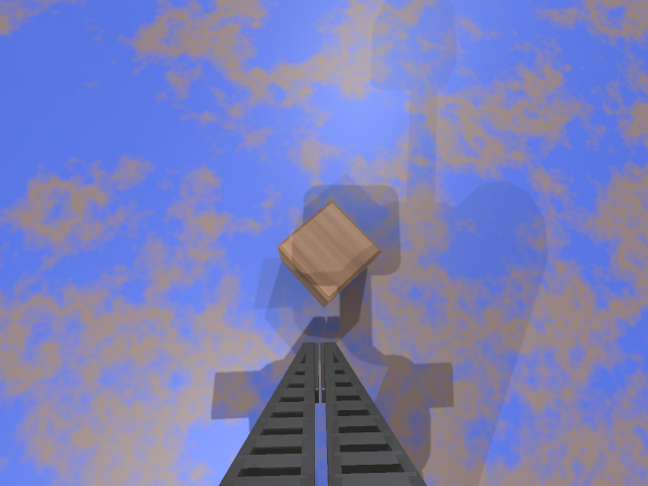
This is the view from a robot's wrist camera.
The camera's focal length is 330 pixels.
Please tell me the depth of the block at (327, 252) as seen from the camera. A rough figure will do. Close to 14 centimetres.
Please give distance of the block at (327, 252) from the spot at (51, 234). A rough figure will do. Best guess: 14 centimetres.
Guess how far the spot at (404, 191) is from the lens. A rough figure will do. Estimated at 18 centimetres.
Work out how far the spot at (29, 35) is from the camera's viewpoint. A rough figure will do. It's roughly 19 centimetres from the lens.
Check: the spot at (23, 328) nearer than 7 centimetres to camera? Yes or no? no
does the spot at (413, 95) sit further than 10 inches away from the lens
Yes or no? no
